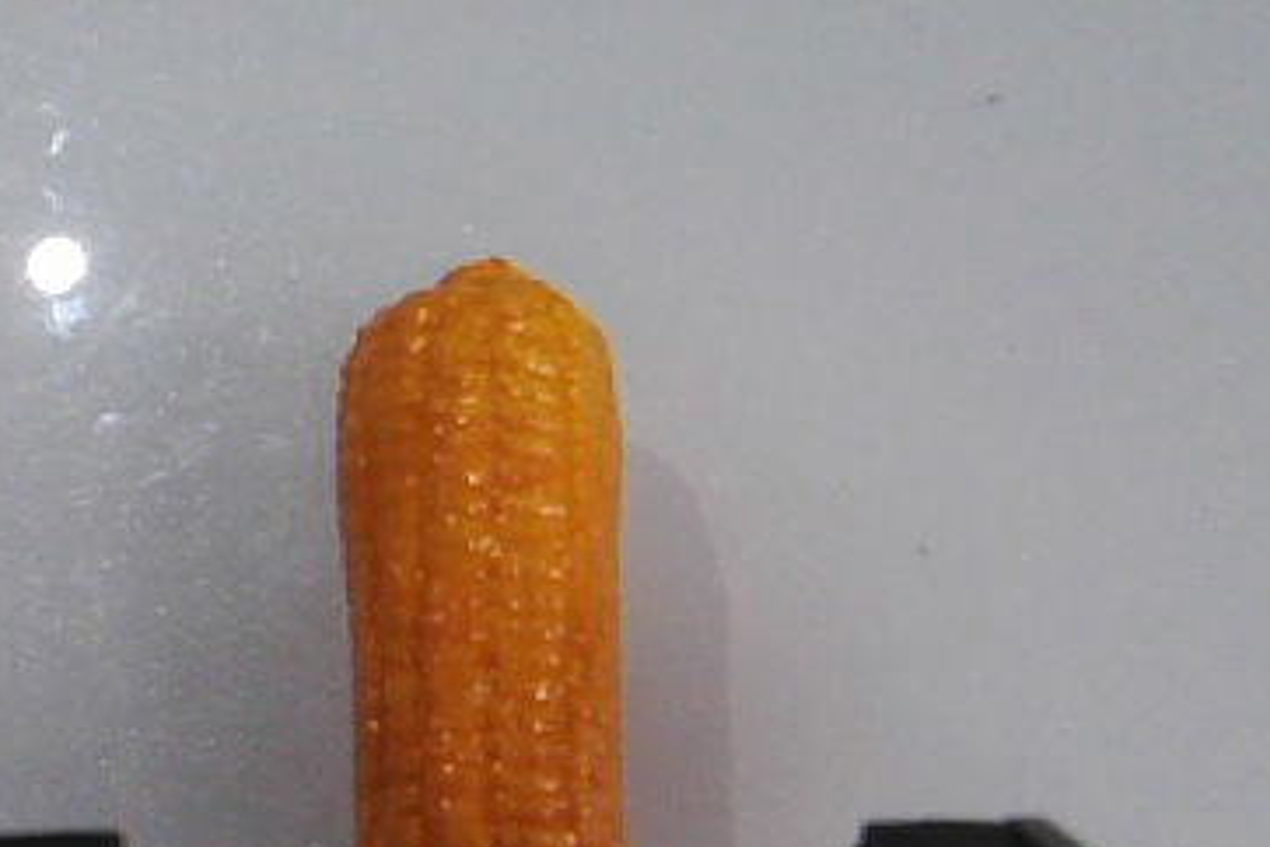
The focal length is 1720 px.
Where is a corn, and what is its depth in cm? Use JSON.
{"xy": [481, 446], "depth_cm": 25.3}
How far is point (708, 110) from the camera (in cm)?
31.4
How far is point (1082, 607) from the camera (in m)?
0.280
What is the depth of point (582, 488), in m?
0.255
